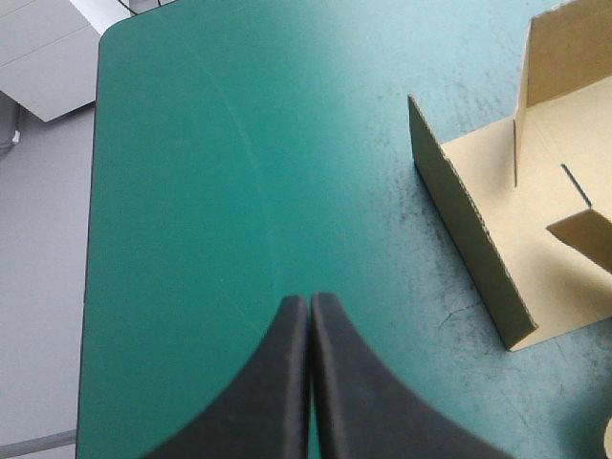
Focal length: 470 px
How far back from the lens is the spot at pixel (595, 265)?

About 348 millimetres

camera to the spot at pixel (115, 284) distance pls

About 453 millimetres

Say how far the spot at pixel (195, 401) is from the spot at pixel (299, 233).

About 163 millimetres

The spot at pixel (25, 240) and the spot at pixel (299, 233): which of them is farther from the lens?

The spot at pixel (25, 240)

